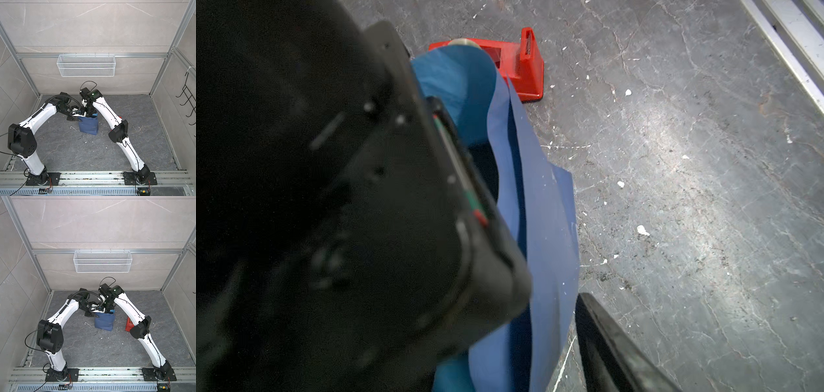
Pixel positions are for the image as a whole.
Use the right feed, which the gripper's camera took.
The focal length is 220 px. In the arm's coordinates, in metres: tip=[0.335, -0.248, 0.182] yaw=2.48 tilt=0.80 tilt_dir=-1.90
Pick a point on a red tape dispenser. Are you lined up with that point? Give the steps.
Red tape dispenser: at (518, 67)
Going straight down, the gripper lands at: (555, 275)
Error right in the picture ~ -0.024 m
Error up in the picture ~ 0.228 m
Picture right, in the arm's axes = (cos(yaw), sin(yaw)) = (cos(2.48), sin(2.48)) = (-0.789, 0.614)
Picture up, in the arm's axes = (-sin(yaw), cos(yaw)) = (-0.614, -0.789)
Move = error right * picture right + error up * picture up = -0.024 * (-0.789, 0.614) + 0.228 * (-0.614, -0.789) = (-0.121, -0.195) m
Goal = tip + move = (0.335, -0.248) + (-0.121, -0.195) = (0.214, -0.443) m
Distance to move = sqrt((-0.121)**2 + (-0.195)**2) = 0.229 m
Lined up (within 0.02 m)? 0.229 >= 0.02, so no
